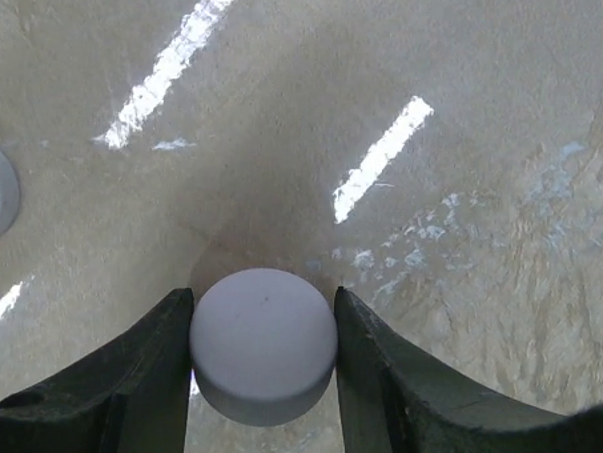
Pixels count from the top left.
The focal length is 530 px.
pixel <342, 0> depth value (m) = 0.140
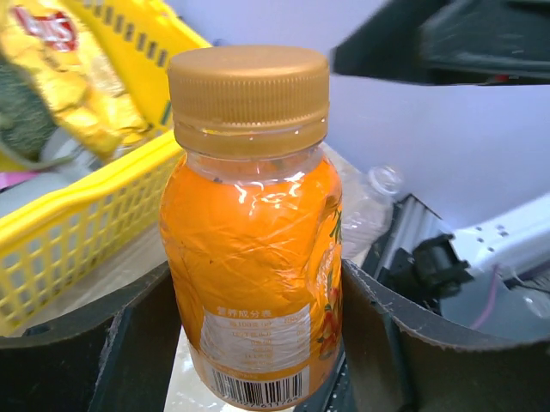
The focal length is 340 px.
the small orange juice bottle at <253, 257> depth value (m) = 0.081
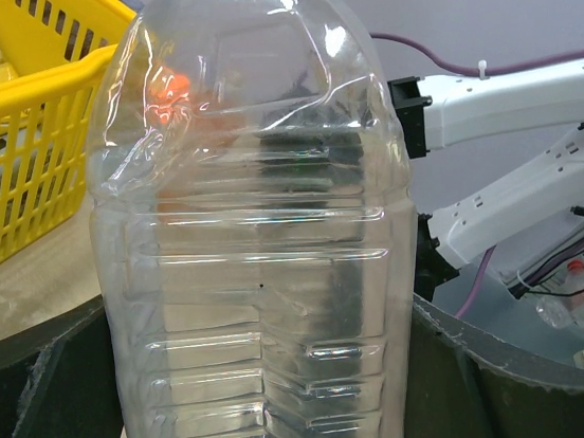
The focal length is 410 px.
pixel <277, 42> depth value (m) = 0.092
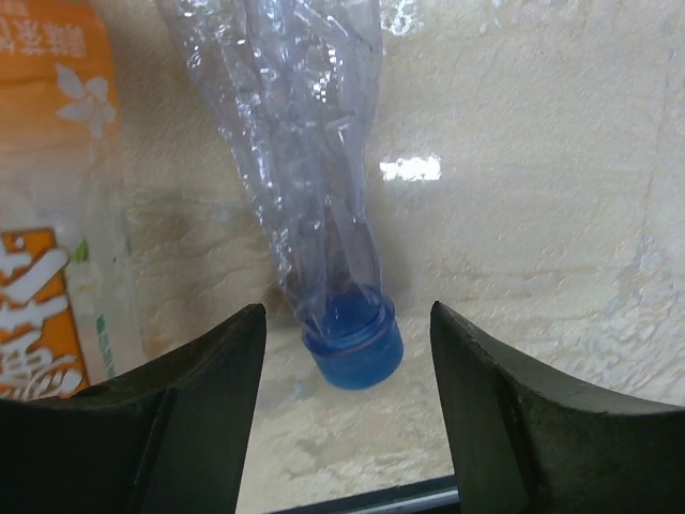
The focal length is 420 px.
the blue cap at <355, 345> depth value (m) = 0.139
